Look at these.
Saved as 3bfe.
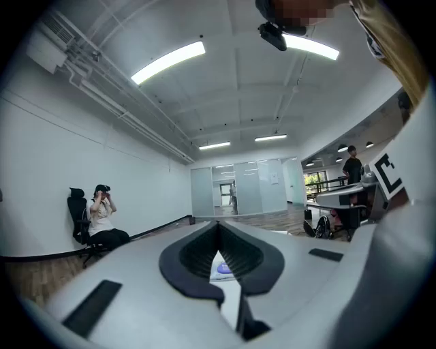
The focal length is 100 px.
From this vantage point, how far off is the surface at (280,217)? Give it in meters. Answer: 3.14
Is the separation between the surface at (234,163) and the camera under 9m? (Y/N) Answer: Y
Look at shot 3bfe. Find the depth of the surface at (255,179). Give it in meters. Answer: 4.41
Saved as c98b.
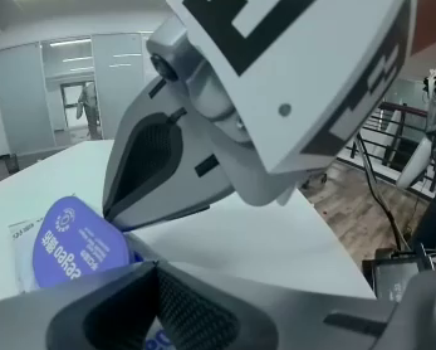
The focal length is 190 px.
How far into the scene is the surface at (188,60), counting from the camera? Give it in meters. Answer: 0.09
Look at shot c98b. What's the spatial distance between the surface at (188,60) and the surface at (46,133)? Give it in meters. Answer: 4.49
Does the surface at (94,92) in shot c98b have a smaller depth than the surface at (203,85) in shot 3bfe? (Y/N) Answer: N
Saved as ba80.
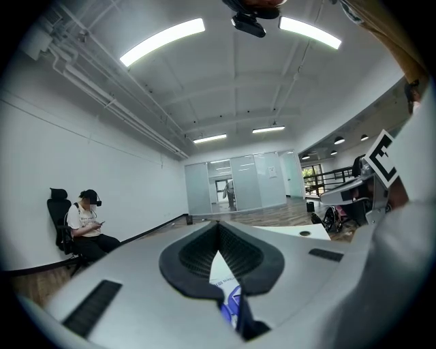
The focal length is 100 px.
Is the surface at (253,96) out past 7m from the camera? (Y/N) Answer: N
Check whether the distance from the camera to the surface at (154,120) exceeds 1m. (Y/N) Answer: Y
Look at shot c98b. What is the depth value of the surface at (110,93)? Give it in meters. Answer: 3.37
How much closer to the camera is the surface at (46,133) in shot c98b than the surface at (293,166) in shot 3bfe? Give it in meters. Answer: 1.58
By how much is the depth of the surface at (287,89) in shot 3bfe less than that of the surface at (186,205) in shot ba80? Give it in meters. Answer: 2.30
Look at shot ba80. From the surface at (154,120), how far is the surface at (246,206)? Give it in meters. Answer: 4.66
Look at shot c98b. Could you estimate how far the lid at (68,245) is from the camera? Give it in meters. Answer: 0.11
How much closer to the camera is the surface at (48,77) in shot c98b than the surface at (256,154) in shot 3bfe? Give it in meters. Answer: 2.09
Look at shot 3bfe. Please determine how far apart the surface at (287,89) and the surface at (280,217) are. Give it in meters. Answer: 4.24
